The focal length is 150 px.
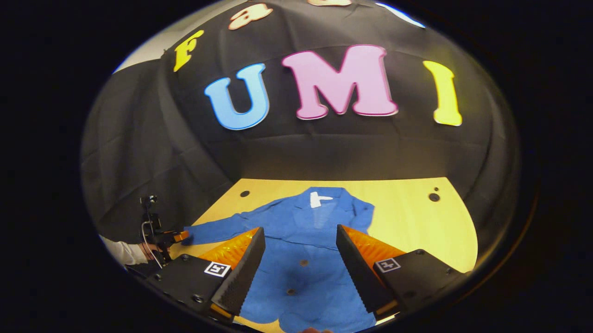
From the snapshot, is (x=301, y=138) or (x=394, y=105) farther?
(x=301, y=138)

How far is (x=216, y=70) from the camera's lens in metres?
0.442

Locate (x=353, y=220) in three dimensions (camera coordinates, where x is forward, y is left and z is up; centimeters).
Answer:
(42.4, -17.7, -18.2)

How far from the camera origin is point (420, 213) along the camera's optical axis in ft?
1.157

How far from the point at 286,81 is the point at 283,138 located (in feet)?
0.861

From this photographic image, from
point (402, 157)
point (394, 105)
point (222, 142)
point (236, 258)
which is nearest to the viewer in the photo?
point (236, 258)

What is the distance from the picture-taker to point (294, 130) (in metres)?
0.564

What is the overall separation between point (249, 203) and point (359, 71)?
2.404ft

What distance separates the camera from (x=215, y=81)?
474mm

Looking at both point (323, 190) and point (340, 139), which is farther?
point (323, 190)

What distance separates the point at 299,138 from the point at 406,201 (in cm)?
50.4

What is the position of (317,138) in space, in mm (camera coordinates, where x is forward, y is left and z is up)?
(561, -74, 137)

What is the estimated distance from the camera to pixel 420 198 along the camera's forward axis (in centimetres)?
41.0

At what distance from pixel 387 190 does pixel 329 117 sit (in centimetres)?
39.7

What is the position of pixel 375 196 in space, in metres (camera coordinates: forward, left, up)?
(0.512, -0.297, -0.114)

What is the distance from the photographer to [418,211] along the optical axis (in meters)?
0.363

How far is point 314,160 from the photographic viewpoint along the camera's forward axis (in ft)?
2.091

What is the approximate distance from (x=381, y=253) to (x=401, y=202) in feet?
1.573

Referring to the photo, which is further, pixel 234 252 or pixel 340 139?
pixel 340 139

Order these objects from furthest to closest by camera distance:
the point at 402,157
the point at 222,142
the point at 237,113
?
1. the point at 222,142
2. the point at 237,113
3. the point at 402,157

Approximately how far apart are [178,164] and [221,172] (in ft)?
1.011

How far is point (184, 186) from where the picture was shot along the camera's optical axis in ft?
2.509

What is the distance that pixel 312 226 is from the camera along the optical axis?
44.8 cm
